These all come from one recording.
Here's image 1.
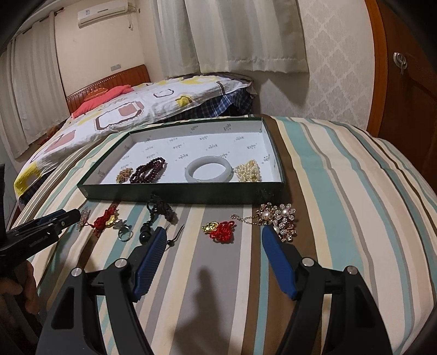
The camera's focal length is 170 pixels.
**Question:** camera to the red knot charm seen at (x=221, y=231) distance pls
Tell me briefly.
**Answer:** Close to 16.6 centimeters.

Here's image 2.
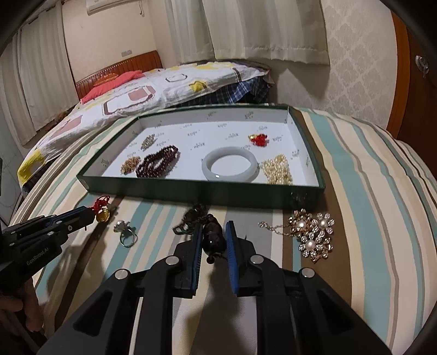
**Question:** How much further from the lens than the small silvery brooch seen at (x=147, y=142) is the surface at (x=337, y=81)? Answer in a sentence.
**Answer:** The surface at (x=337, y=81) sits 19.5 centimeters further back.

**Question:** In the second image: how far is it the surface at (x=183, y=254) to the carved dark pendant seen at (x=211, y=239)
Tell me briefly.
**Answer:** roughly 2.9 centimeters

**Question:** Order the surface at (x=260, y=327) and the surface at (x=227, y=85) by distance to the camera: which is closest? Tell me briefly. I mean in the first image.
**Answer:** The surface at (x=260, y=327), I think.

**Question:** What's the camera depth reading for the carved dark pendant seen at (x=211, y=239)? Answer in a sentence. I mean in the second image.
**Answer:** Its depth is about 10.9 centimeters.

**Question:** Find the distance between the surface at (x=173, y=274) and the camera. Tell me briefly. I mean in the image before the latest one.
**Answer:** Around 14.4 centimeters.

